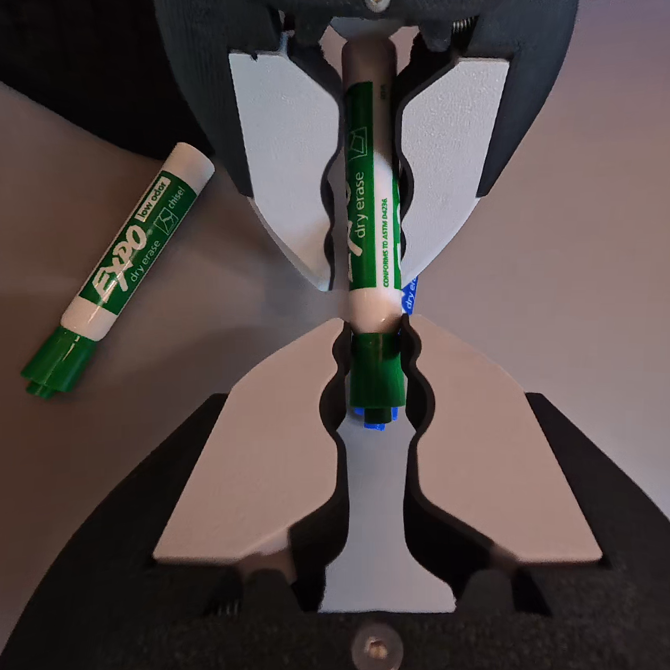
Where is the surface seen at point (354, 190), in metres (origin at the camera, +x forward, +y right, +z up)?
(0.135, 0.007, 0.044)

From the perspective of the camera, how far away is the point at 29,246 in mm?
207

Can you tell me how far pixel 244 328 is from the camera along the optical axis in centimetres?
20.1

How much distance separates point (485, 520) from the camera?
65 mm

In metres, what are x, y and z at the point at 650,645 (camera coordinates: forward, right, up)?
(0.048, 0.040, -0.039)

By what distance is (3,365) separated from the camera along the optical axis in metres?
0.196

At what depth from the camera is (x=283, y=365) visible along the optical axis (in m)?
0.106

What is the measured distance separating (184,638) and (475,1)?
4.93 inches

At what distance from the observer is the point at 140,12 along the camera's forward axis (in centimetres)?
21.3

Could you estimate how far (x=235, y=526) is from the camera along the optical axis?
2.69 inches

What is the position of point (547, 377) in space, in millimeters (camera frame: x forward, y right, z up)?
(198, 105, -21)

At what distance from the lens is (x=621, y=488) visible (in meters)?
0.068

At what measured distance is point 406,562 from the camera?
0.591 ft
